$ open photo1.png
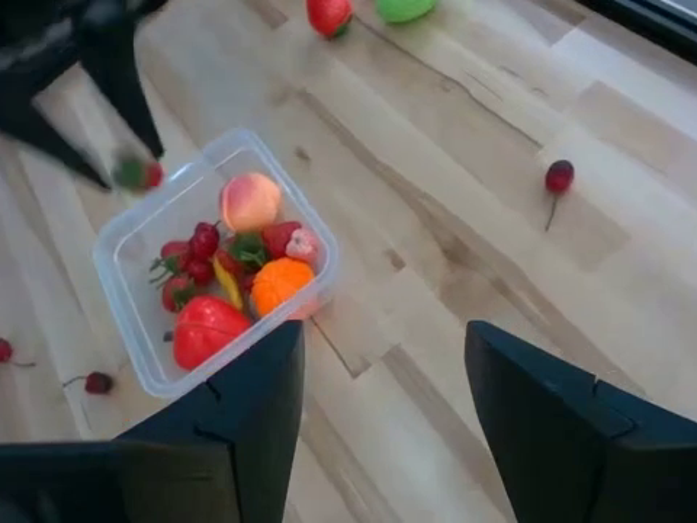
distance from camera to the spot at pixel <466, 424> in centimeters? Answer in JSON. {"answer_cm": 31.9}
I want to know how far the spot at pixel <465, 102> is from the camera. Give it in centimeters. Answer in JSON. {"answer_cm": 41.4}
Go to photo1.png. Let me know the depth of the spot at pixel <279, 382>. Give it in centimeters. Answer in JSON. {"answer_cm": 7.9}
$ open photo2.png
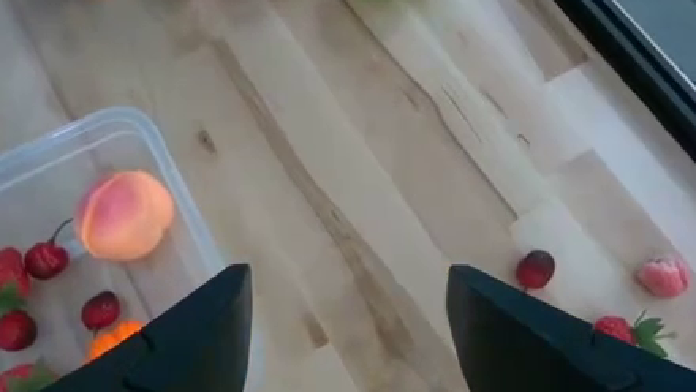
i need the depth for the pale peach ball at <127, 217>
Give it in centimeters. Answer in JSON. {"answer_cm": 27.7}
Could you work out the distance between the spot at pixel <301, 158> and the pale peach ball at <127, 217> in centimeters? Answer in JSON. {"answer_cm": 11.8}
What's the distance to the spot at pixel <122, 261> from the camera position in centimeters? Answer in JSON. {"answer_cm": 31.2}
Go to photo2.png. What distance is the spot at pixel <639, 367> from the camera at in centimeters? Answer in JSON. {"answer_cm": 6.6}
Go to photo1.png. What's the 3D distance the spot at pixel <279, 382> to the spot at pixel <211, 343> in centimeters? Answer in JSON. {"answer_cm": 28.3}
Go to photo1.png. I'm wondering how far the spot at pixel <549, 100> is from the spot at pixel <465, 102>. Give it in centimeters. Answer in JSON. {"answer_cm": 6.9}
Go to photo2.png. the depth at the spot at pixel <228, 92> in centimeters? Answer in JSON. {"answer_cm": 35.5}
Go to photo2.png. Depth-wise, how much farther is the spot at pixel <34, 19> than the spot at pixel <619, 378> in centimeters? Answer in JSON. {"answer_cm": 30.0}
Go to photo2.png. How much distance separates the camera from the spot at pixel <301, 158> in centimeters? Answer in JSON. {"answer_cm": 34.3}
